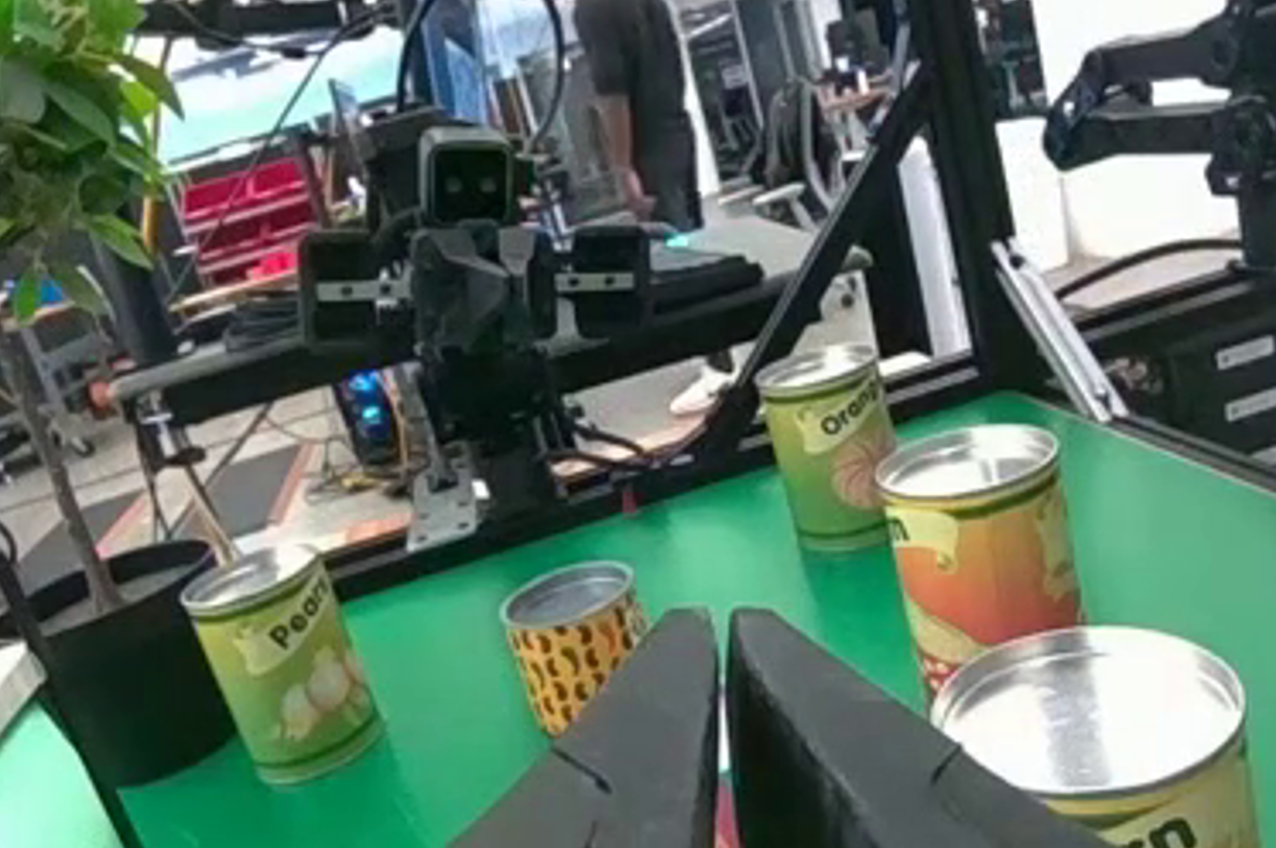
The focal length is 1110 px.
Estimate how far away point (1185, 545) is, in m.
0.511
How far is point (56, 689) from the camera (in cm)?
56.7
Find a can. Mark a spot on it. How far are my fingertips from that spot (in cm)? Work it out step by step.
Where the fingertips would meet: pixel (722, 656), depth ≈ 11.0 cm
Can: pixel (261, 606), depth ≈ 51.9 cm
Ahead = object depth - fingertip depth = 51.9 - 11.0 = 40.9 cm
Right of the fingertips ≈ -17.8 cm
Down from the fingertips ≈ 4.9 cm
Straight-line distance = sqrt(ahead^2 + right^2 + down^2) = sqrt(40.9^2 + (-17.8)^2 + 4.9^2) = 44.9 cm
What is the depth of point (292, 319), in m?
1.232
